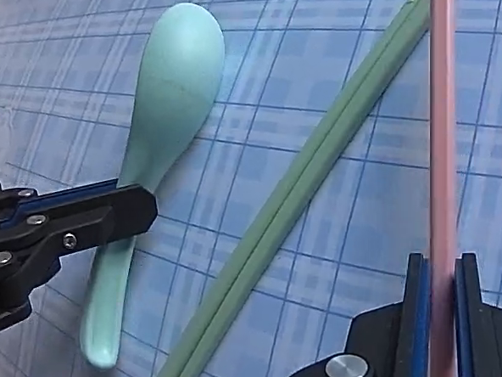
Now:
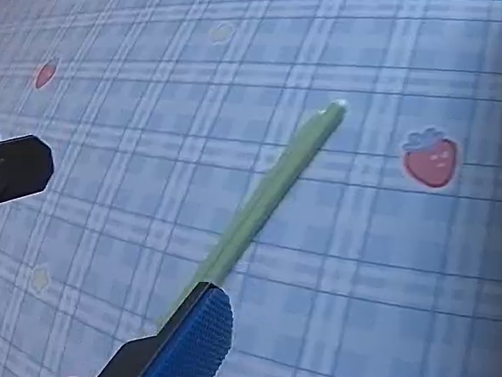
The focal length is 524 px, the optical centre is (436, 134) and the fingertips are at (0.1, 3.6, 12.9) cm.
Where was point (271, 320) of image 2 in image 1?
[406, 219]
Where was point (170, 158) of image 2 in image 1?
[247, 28]
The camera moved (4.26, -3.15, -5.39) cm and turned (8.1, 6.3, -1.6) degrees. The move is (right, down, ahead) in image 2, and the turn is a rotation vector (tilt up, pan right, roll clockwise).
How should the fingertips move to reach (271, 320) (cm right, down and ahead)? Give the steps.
Match in image 1: (406, 219)
Lens distortion: too large to triangulate
Depth ≈ 20.6 cm
Right of the camera ≈ -7.0 cm
Down from the camera ≈ 8.0 cm
Offset = (right, down, depth) − fingertips = (-7.0, 8.0, 20.6) − (0.1, 3.6, 12.9) = (-7.1, 4.4, 7.7) cm
Between the fingers? no
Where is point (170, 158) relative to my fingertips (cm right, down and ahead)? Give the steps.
Match in image 1: (247, 28)
Lens distortion: too large to triangulate
Depth ≈ 26.0 cm
Right of the camera ≈ -14.6 cm
Down from the camera ≈ 1.3 cm
Offset = (right, down, depth) − fingertips = (-14.6, 1.3, 26.0) − (0.1, 3.6, 12.9) = (-14.7, -2.3, 13.1) cm
Between the fingers? no
